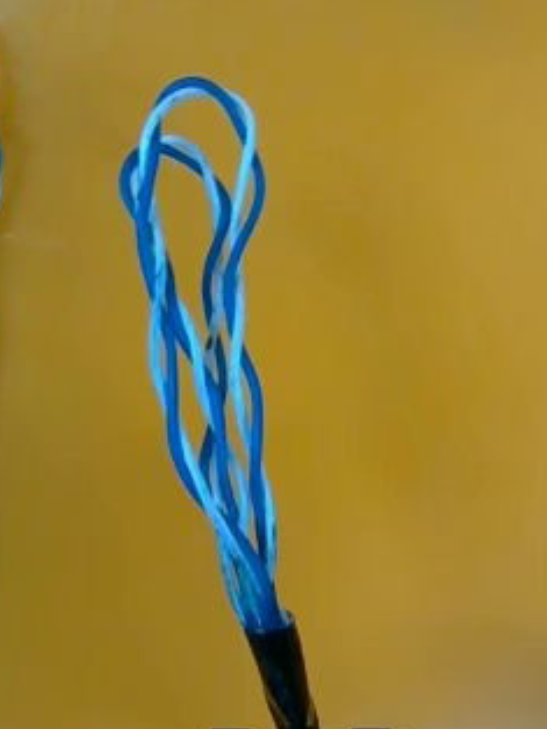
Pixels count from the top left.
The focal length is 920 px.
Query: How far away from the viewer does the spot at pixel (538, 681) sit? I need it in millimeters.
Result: 152 millimeters
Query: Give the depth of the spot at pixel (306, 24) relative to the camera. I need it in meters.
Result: 0.125 meters
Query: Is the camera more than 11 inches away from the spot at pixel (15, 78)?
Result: no
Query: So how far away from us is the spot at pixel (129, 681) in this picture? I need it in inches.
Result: 6.1 inches
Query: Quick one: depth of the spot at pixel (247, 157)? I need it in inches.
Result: 5.1 inches
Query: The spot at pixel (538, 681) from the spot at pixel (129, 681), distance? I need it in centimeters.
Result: 6.8 centimeters
